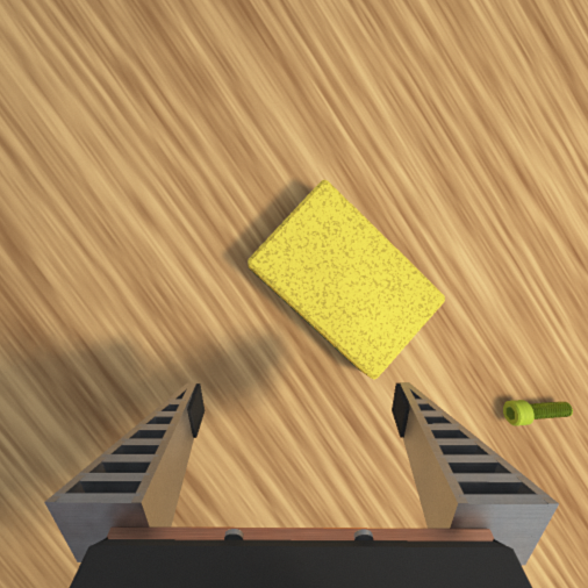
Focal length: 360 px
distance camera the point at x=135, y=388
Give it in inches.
That's 8.1 inches.
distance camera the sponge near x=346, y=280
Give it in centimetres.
That's 19.8 centimetres.
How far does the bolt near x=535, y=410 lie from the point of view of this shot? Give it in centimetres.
22.6 centimetres or so.
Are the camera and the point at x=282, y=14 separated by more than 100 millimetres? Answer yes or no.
Yes
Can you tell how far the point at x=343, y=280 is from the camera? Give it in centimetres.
It's about 19.8 centimetres away.
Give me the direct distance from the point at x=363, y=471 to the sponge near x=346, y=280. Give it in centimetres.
Around 12.3 centimetres, point to point.
